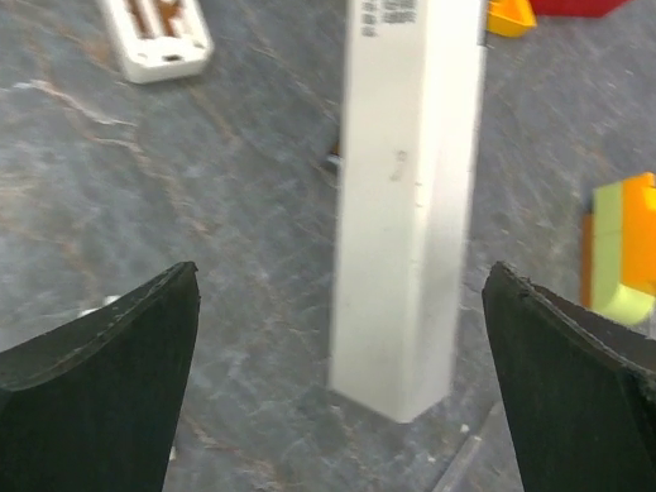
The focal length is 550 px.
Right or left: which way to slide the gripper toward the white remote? right
